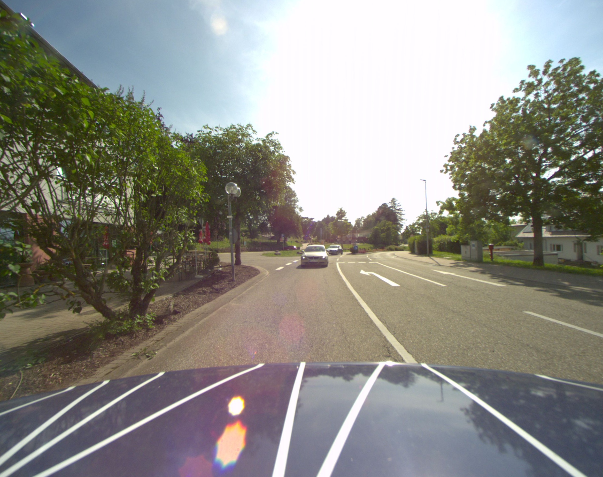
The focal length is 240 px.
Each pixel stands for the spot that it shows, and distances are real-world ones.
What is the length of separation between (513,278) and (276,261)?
16.4 m

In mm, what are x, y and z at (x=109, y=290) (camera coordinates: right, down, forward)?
(-2932, 801, 3597)

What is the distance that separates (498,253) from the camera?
30.8 m

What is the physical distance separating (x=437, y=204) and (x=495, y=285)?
11.6 metres

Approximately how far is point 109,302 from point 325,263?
41.6 feet

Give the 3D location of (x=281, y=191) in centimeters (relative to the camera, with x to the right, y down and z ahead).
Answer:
(-102, -240, 1209)

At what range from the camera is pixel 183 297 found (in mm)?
6684

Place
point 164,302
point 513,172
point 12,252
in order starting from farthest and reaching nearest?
point 513,172 > point 164,302 > point 12,252

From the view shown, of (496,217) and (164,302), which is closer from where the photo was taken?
(164,302)

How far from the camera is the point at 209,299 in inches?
264

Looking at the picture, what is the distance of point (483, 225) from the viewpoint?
16403 mm

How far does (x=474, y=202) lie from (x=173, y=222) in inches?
643

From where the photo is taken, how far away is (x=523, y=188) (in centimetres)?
1187

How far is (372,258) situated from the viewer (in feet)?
77.3

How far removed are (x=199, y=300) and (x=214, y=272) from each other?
5.40m

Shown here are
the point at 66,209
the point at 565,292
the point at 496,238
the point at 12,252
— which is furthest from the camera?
the point at 496,238

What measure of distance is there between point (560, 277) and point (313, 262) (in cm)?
1140

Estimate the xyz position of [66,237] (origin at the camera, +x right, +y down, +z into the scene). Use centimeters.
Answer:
(-282, -1, 284)

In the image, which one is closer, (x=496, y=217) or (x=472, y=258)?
(x=496, y=217)

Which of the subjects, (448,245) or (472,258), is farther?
(448,245)

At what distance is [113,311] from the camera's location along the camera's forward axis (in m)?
3.79

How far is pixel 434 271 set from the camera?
12292 millimetres

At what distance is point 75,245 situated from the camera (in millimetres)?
3046
